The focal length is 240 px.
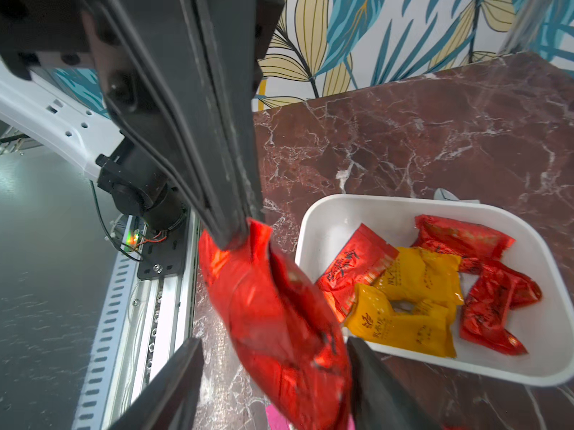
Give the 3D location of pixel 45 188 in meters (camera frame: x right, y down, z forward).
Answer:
(-0.520, -0.053, 0.483)

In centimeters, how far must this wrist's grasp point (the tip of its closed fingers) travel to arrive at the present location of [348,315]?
21.1

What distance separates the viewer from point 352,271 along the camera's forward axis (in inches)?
11.66

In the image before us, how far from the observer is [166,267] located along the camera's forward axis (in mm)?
353

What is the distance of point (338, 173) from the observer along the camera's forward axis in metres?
0.423

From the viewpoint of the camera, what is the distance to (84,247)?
394mm

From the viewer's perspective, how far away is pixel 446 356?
25.5 cm

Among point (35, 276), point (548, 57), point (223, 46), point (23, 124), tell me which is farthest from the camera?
point (548, 57)

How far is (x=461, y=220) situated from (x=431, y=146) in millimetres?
182

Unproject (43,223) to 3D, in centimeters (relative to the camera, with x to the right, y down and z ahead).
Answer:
(-46.7, 1.5, 43.2)

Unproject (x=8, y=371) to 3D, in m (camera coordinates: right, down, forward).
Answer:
(-0.374, 0.196, 0.301)

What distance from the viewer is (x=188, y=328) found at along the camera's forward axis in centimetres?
31.5

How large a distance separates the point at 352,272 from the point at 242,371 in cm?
16.8

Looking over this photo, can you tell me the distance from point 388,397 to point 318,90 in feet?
2.075

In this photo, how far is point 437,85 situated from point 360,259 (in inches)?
17.03

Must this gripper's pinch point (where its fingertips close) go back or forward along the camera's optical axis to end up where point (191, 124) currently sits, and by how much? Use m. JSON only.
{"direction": "back", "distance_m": 0.038}

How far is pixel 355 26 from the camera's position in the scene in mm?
510

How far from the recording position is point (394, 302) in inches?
11.15

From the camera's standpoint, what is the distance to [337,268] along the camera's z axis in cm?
30.4

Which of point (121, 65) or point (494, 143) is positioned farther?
point (494, 143)

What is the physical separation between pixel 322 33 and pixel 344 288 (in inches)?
19.12

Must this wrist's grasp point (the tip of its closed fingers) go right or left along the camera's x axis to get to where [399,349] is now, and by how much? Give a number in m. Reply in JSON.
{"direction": "right", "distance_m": 0.103}

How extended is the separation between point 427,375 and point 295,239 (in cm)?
20.6

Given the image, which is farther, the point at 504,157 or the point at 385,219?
the point at 504,157

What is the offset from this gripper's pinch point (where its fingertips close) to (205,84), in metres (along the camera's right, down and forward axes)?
(-0.015, -0.080, -0.036)

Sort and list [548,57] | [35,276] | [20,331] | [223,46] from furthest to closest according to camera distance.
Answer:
[548,57], [35,276], [20,331], [223,46]

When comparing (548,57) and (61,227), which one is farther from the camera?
(548,57)
